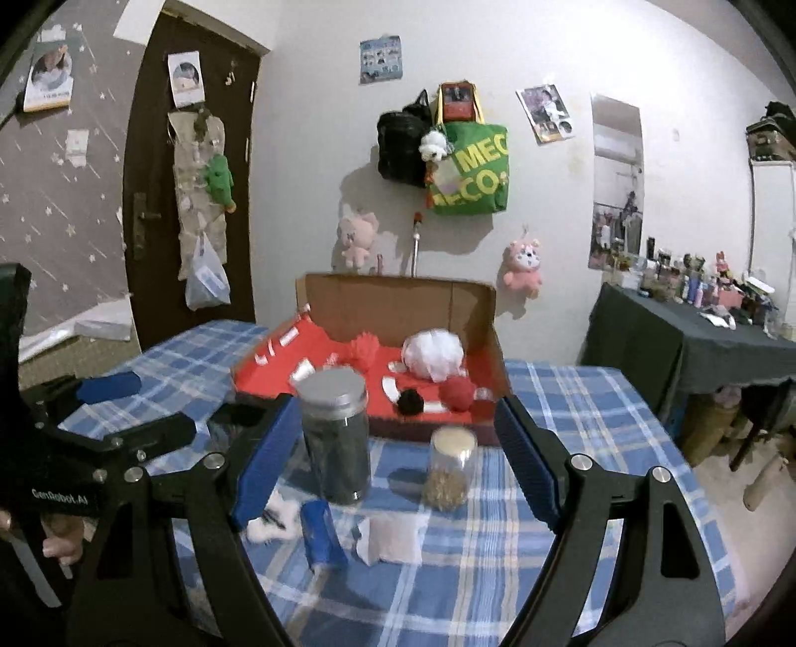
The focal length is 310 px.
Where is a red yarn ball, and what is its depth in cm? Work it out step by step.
Position in the image: (457, 391)
Endpoints: (454, 411), (459, 375)
Size in pixels = √((459 − 454)² + (411 − 375)²) = 36 px
Actual size ≈ 5.0 cm
Distance from the camera = focal length × actual size ÷ size in pixels = 310 × 5.0 ÷ 36 = 43.1 cm
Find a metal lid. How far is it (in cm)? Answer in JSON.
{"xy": [333, 394], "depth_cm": 22.0}
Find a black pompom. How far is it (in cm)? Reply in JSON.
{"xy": [410, 403], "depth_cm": 37.8}
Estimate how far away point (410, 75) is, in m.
1.110
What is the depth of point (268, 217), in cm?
149.4
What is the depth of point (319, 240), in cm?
147.2
